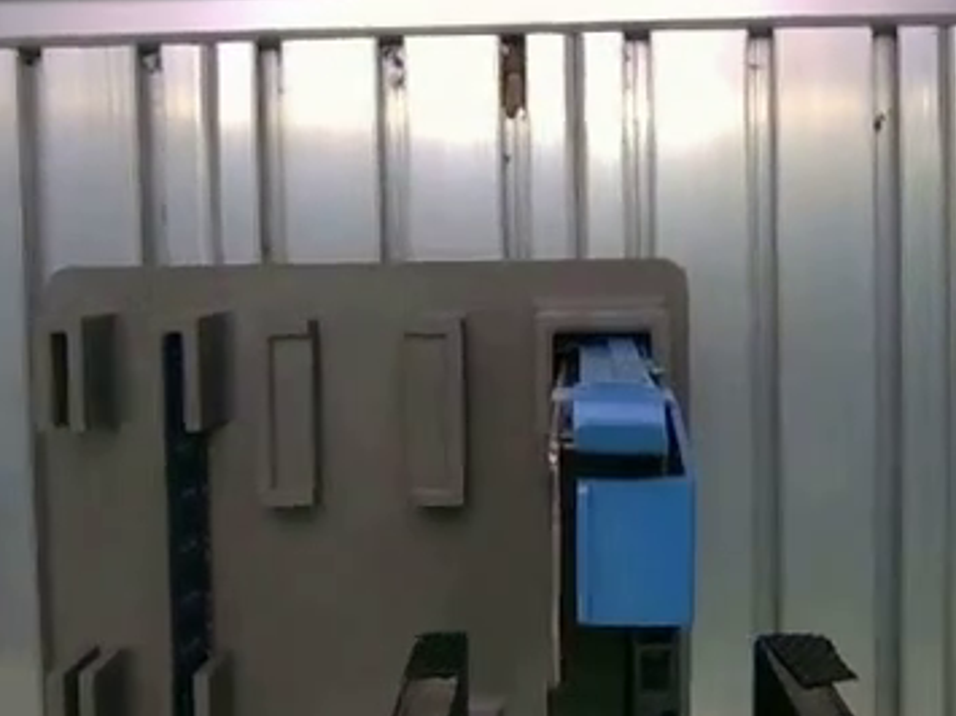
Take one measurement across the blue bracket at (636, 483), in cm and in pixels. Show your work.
Real size ≈ 2.0 cm
Opposite edges: (576, 486), (692, 481)
Apparent size = √((692 - 576)² + (486 - 481)²) = 116 px
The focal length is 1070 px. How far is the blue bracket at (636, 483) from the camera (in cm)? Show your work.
Depth = focal length × real size / apparent size = 1070 × 2.0 / 116 = 18.4 cm
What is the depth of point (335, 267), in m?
0.34
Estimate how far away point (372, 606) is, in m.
0.34
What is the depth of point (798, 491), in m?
0.35
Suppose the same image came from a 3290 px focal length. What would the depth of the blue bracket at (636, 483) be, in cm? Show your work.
Depth = focal length × real size / apparent size = 3290 × 2.0 / 116 = 56.7 cm
